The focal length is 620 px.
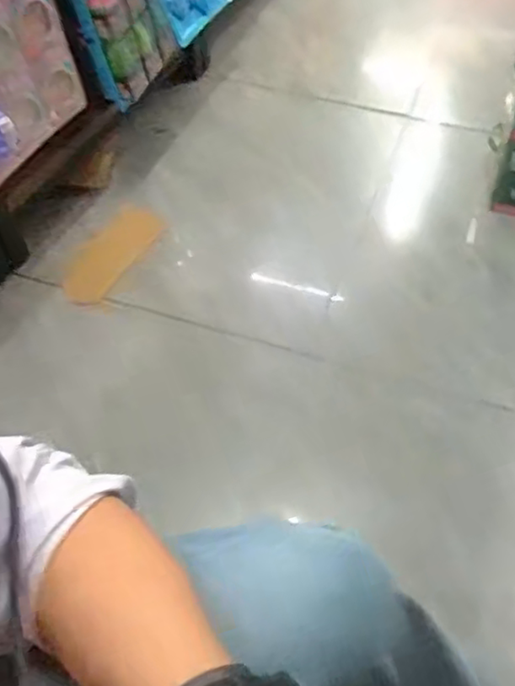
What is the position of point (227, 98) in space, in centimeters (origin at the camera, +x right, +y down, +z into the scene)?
(-6.3, -63.5, 162.3)

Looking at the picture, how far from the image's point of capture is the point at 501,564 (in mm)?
930

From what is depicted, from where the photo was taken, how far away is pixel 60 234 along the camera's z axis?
1.335m

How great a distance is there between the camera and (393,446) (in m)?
1.097

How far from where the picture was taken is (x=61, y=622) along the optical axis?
0.278 meters

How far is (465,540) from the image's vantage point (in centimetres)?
97.9

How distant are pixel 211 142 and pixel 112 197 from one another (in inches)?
12.64

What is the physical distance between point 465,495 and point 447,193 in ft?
2.384

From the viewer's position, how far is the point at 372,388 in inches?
44.69

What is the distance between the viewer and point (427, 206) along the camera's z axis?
144.1 cm

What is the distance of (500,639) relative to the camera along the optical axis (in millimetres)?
856

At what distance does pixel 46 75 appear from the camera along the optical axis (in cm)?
111.2

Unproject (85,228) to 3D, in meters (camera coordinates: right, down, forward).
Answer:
(-0.347, -0.238, 1.330)

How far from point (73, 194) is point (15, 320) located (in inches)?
14.72

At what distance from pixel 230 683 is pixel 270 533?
0.299ft

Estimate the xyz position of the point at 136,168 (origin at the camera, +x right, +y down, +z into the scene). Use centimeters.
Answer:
(-26.7, -40.3, 146.9)
